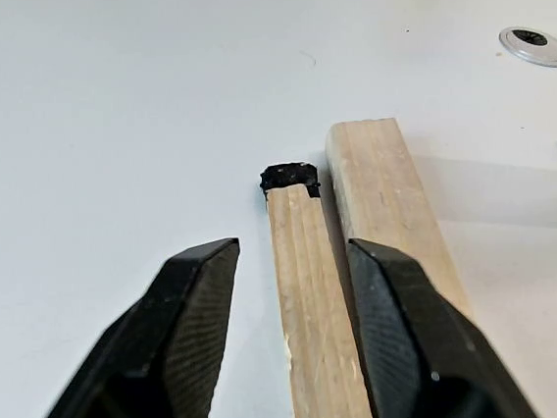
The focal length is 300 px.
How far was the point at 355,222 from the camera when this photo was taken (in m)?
0.120

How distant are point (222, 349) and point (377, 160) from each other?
0.103 meters

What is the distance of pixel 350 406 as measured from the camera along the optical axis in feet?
0.290

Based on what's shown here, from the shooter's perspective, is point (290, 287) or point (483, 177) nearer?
point (290, 287)

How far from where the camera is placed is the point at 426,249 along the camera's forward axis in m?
0.113

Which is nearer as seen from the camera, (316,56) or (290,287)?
(290,287)

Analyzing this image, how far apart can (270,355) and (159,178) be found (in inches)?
4.05

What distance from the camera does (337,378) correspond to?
9.3cm

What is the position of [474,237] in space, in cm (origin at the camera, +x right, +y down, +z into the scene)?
(9.4, 1.4, 14.0)

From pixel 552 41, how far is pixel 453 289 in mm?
291

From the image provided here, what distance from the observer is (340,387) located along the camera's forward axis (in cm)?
9.2

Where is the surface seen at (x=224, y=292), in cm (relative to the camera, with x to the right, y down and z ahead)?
(-1.5, 2.4, 8.3)

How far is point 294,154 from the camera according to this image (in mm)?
167

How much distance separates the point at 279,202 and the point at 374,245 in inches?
2.19

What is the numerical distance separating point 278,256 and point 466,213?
0.332ft

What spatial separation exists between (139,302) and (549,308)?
0.158 m

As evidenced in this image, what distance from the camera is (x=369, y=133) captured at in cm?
14.6

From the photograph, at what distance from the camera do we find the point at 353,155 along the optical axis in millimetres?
138

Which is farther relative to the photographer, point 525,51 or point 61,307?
point 525,51

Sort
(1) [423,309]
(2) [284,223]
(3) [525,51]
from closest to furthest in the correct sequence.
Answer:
(1) [423,309] → (2) [284,223] → (3) [525,51]

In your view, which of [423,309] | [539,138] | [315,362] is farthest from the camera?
[539,138]

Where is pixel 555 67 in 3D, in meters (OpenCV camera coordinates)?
(0.220, -0.113, 0.232)

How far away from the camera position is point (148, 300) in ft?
0.207
